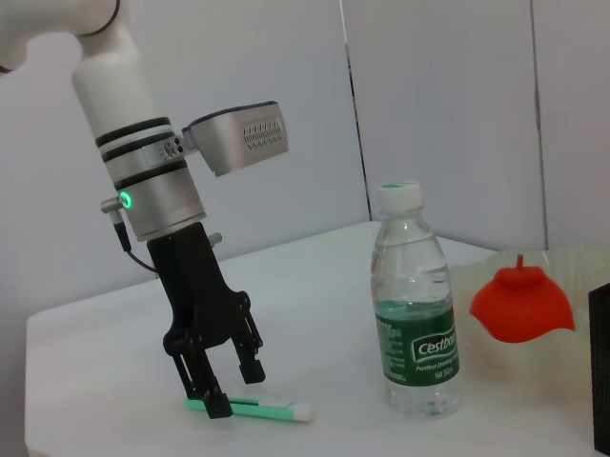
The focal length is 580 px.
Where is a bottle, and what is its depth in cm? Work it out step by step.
Position in the image: (410, 280)
Edges: (398, 183), (426, 417)
Apparent size = √((426 − 398)² + (417 − 183)²) = 236 px
Actual size ≈ 17.7 cm
Distance from the camera = focal length × actual size ÷ apparent size = 580 × 17.7 ÷ 236 = 43.5 cm
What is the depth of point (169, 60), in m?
0.891
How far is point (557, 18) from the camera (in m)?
0.630
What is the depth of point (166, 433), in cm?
47.7
